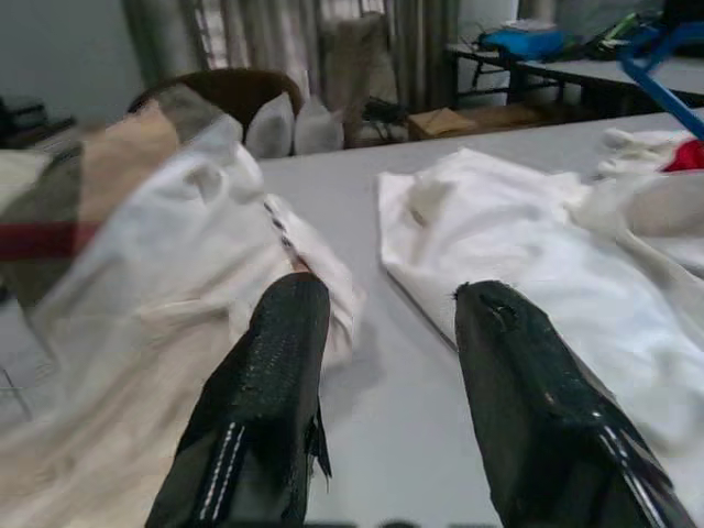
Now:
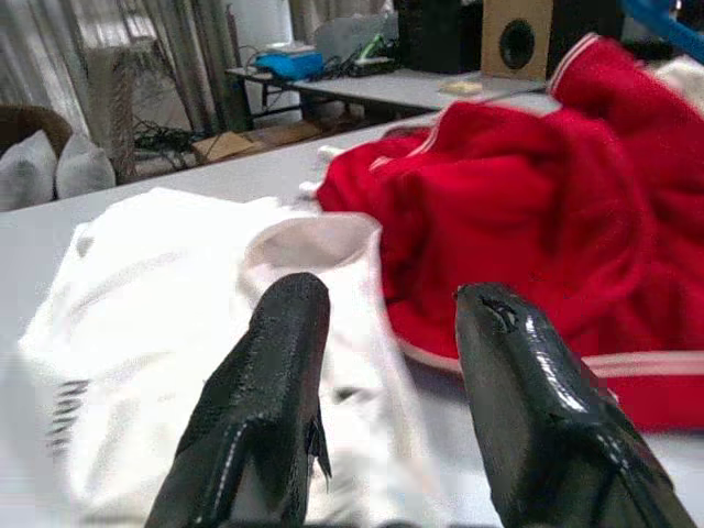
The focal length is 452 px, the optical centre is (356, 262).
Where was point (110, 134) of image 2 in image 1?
[346, 101]
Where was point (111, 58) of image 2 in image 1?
[361, 31]
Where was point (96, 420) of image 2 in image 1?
hidden
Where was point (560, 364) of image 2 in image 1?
on the gripper
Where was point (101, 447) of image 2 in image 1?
hidden
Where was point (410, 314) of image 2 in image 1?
out of view
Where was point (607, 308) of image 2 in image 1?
out of view
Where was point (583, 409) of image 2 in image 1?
on the gripper
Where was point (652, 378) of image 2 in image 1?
out of view
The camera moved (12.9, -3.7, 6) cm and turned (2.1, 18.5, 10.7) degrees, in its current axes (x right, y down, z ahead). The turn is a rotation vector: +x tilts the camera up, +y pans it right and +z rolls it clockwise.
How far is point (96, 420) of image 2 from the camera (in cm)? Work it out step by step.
In image 1: hidden, so can't triangulate
Estimated depth: about 21.8 cm
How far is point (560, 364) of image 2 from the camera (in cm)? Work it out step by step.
In image 1: it moves with the camera, so can't triangulate
Estimated depth: about 6.5 cm
